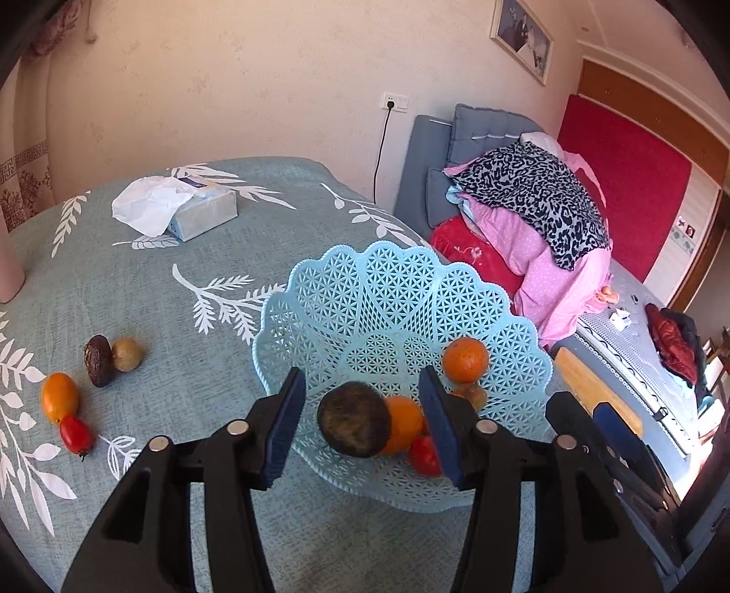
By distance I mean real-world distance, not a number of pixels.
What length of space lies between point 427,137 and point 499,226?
625 mm

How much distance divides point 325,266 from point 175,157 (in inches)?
38.88

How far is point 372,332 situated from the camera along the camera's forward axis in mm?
247

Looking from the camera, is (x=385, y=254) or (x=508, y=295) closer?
(x=385, y=254)

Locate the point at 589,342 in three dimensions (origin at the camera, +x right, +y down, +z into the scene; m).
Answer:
(1.005, 0.181, 0.931)

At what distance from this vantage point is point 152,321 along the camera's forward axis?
0.669ft

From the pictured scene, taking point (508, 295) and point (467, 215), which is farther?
point (467, 215)

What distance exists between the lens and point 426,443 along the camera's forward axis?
0.478 feet

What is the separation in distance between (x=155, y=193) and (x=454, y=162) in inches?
59.54

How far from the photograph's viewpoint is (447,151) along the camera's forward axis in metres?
1.381

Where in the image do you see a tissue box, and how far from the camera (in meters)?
(201,215), 0.293 meters

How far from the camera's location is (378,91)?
1.067 meters

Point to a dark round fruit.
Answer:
[354, 420]

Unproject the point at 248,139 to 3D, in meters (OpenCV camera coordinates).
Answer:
(-0.443, -0.637, 0.909)

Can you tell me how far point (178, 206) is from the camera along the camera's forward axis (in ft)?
0.844

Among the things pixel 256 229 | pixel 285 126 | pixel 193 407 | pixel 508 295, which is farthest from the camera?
pixel 508 295

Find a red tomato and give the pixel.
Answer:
(422,454)

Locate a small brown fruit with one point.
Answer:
(475, 395)

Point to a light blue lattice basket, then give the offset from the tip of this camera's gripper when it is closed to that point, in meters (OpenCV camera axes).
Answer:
[402, 292], offset (0.038, -0.043, 0.132)

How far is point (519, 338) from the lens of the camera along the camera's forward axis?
0.706ft

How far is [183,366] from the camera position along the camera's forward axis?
0.603ft

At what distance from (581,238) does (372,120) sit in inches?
42.95
